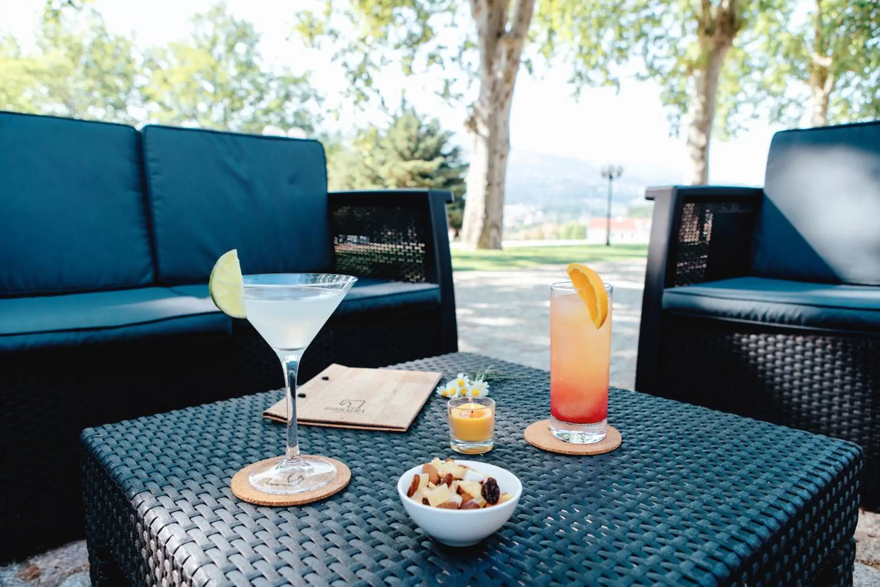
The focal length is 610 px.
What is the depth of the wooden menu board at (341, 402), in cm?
106.6
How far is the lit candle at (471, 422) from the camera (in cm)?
85.3
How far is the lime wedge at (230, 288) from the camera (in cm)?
72.9
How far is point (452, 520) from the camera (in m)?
0.60
